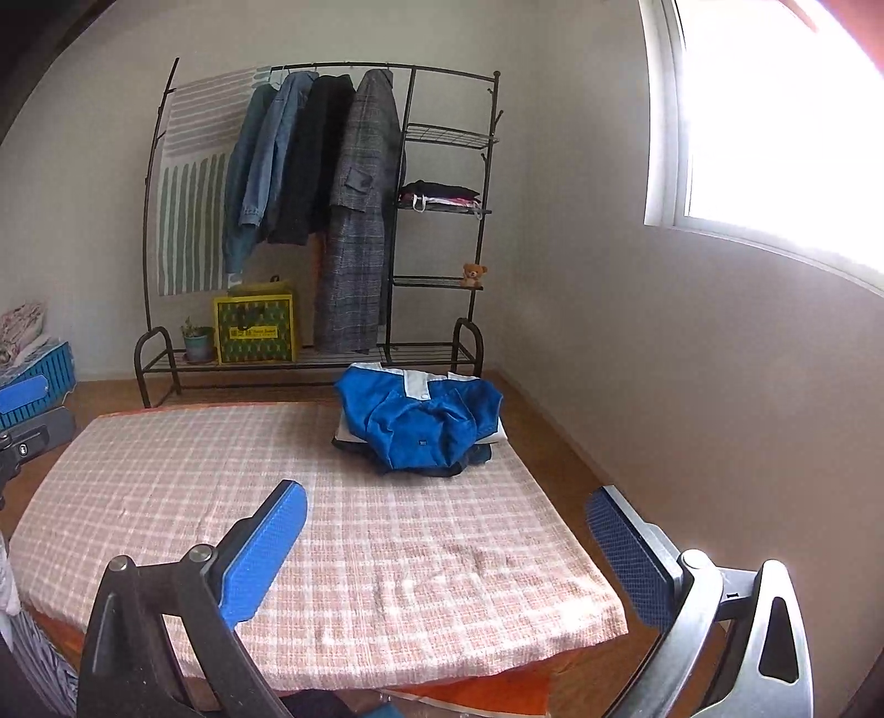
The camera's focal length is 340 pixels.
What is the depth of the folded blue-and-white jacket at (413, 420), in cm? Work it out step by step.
True span ≈ 27.5 cm
Edges: (344, 411), (494, 432)
Span in the image = sqrt((494 - 344)^2 + (432 - 411)^2) = 151 px
Depth = focal length * true span / span in the image = 340 * 27.5 / 151 = 61.9 cm
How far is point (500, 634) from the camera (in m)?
0.333
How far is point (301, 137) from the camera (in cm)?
77.5
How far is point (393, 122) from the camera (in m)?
0.934
